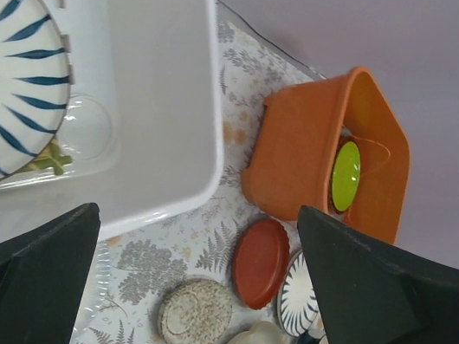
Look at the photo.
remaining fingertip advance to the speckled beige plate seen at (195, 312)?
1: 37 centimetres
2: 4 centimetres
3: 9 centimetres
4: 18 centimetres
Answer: 3: 9 centimetres
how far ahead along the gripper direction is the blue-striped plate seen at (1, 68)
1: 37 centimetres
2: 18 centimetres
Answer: 2: 18 centimetres
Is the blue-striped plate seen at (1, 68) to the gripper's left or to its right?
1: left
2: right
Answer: 1: left
